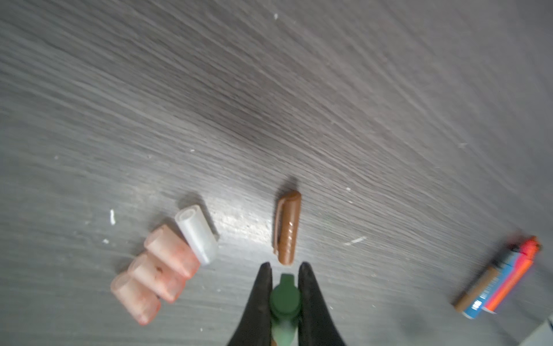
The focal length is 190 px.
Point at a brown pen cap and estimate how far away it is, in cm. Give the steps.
Pixel: (289, 207)
Endpoints: (281, 263), (290, 192)
Size in the image = sqrt((290 - 281)^2 + (263 - 192)^2) = 72 px
Actual size: about 5.5 cm
Depth = focal length * actual size / size in the image = 190 * 5.5 / 72 = 14.5 cm
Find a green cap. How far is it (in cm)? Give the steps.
Pixel: (285, 303)
Endpoints: (269, 297), (300, 296)
Size in the image = sqrt((300 - 269)^2 + (297 - 296)^2) = 31 px
Actual size: about 1.1 cm
Depth = focal length * actual size / size in the image = 190 * 1.1 / 31 = 6.7 cm
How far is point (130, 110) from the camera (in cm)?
10.1
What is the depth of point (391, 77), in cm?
13.1
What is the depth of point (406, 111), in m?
0.14
